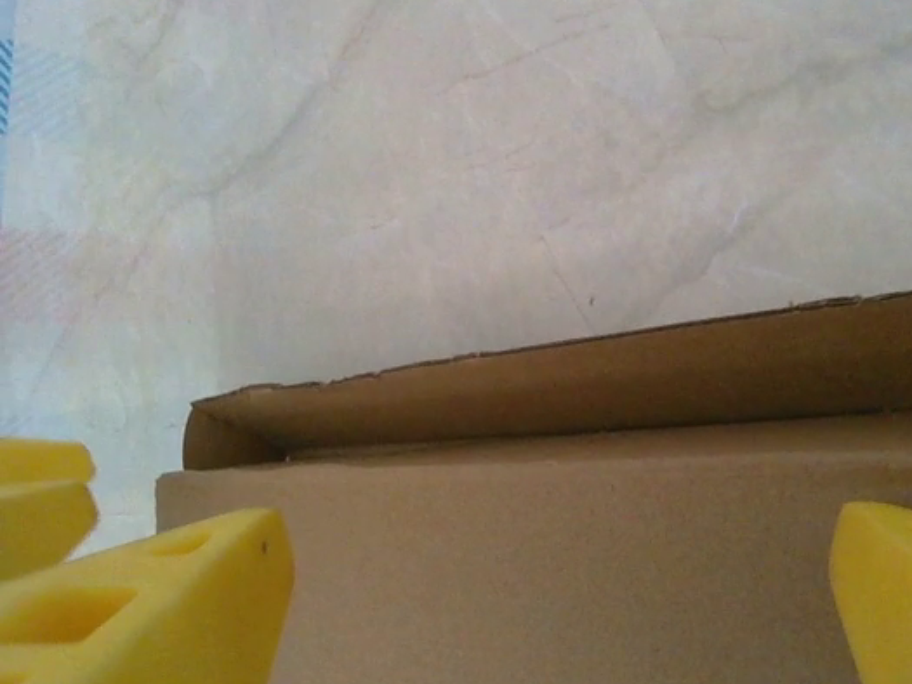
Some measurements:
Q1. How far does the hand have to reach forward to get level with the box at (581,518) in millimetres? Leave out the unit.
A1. 31

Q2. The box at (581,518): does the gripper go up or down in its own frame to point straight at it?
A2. down

